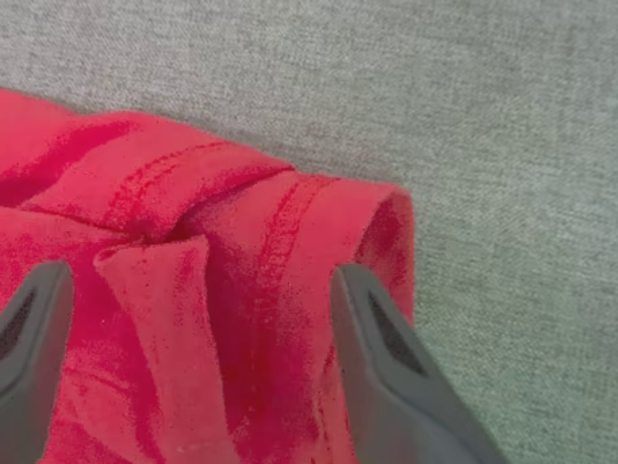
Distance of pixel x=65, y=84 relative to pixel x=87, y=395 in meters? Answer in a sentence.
It comes to 0.082m.
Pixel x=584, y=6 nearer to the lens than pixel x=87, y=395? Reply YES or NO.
NO
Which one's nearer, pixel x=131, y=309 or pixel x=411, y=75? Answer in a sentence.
The closer one is pixel x=131, y=309.
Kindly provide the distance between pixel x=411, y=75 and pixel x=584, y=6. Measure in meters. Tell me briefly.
Best guess: 0.044m.
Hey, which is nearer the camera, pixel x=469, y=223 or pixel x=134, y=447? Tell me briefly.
pixel x=134, y=447
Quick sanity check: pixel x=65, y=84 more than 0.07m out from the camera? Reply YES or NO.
YES
